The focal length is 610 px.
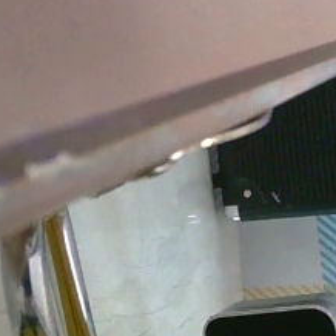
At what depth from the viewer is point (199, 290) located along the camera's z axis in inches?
18.14

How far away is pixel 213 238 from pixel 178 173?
0.104 meters

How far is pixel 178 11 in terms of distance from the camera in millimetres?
68

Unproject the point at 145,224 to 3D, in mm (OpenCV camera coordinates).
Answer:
(-14, 34, 362)

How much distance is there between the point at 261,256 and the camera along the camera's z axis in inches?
27.06

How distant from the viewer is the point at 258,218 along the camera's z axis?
1.744ft

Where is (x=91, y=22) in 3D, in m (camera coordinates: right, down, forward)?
(-0.007, -0.014, 0.057)

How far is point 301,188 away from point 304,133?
0.046 meters

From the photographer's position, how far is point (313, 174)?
1.666 ft

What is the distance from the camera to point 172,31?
67 mm

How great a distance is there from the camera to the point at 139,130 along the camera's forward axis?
6.2 cm

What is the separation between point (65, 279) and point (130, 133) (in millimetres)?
22

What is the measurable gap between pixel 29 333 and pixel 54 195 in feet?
0.070

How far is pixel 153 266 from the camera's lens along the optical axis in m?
0.366

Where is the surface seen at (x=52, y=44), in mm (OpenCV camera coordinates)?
(-10, -11, 54)

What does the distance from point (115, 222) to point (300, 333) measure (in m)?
0.146

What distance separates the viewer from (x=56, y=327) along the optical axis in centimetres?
6.9
